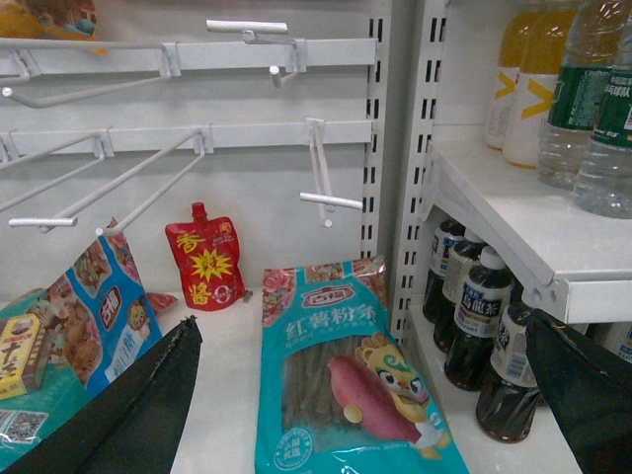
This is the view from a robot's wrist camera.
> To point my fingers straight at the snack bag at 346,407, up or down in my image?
down
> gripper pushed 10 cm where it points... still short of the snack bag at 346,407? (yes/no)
Yes
